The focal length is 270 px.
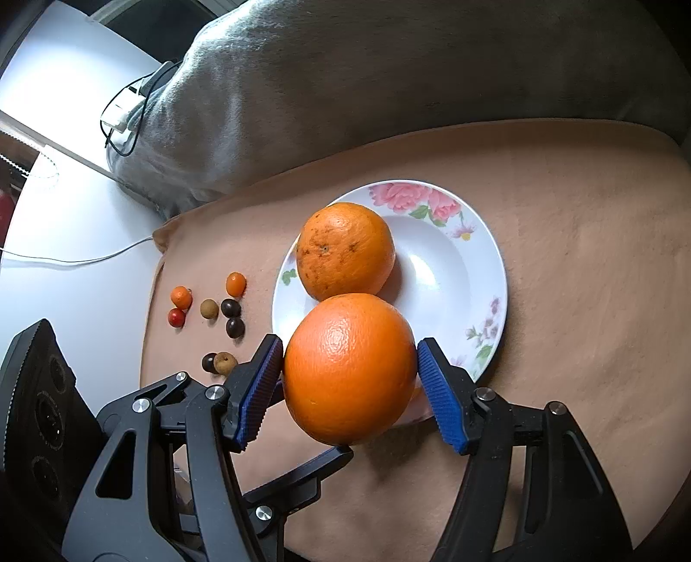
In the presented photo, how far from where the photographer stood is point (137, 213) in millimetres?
417

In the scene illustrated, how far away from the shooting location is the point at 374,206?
20.9cm

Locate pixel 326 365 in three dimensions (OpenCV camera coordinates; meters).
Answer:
(-0.008, 0.036, 0.099)

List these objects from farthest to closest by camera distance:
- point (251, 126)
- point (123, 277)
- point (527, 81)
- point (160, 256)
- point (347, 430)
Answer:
point (160, 256) > point (123, 277) > point (251, 126) > point (527, 81) > point (347, 430)

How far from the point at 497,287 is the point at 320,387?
0.369ft

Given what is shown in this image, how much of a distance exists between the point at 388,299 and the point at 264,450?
198mm

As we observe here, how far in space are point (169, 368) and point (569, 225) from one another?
54.3cm

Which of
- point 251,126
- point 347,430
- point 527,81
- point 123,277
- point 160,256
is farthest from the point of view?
point 160,256

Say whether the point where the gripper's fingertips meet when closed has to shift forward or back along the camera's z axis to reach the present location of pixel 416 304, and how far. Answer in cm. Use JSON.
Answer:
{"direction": "forward", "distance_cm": 5.6}

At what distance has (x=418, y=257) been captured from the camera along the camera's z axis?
19.4cm

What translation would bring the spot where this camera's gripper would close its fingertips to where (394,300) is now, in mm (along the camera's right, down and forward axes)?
(34, -16, 67)

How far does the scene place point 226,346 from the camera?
0.291 metres

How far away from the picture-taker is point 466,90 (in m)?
0.159

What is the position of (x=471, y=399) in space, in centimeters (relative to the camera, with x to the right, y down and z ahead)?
(4.1, 4.1, 7.3)

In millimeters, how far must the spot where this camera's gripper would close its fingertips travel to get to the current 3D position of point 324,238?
73

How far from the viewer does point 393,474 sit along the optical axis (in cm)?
15.5

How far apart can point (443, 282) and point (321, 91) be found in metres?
0.176

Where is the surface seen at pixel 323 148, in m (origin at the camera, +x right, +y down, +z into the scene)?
(-0.024, -0.124, 0.246)

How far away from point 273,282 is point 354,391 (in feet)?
0.662

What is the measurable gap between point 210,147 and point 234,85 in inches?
4.13

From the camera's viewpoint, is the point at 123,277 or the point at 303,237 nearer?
the point at 303,237

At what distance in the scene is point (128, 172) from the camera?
0.328 metres

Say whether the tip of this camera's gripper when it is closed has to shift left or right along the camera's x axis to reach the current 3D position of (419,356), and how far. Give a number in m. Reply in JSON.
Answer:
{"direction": "right", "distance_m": 0.032}

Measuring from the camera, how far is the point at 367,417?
0.094 metres

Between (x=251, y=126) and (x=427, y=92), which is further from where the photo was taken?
(x=251, y=126)

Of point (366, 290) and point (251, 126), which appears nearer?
point (366, 290)

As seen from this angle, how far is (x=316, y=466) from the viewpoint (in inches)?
3.59
